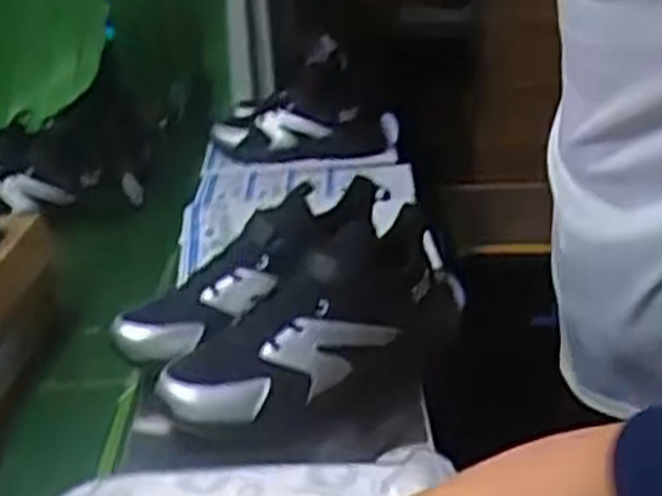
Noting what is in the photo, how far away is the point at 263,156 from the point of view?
45.24 inches

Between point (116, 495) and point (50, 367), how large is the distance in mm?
223

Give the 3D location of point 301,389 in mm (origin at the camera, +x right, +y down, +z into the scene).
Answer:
(-22, 106, 704)

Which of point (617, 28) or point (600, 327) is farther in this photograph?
point (600, 327)

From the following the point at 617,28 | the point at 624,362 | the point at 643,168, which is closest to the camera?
the point at 617,28

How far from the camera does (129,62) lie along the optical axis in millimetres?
1151

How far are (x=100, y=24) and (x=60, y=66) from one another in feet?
0.26

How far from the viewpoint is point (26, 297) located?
30.91 inches

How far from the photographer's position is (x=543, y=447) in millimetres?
385

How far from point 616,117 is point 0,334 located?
50.6cm

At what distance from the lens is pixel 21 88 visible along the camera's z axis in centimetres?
115.1

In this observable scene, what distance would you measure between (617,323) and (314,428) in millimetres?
282

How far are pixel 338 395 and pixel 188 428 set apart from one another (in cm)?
11.7

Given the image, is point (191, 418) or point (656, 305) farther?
point (656, 305)

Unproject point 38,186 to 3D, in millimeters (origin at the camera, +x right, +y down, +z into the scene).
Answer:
(-324, -68, 1037)

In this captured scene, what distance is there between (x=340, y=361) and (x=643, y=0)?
32.9 cm

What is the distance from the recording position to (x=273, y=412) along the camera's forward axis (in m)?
0.70

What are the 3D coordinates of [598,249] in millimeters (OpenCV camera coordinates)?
(222, 2, 792)

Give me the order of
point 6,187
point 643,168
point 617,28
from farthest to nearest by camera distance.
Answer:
point 6,187
point 643,168
point 617,28

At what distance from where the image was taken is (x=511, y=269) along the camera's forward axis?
134.0 centimetres

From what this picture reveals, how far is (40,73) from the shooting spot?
1.13 m

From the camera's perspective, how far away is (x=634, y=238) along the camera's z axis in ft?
2.52
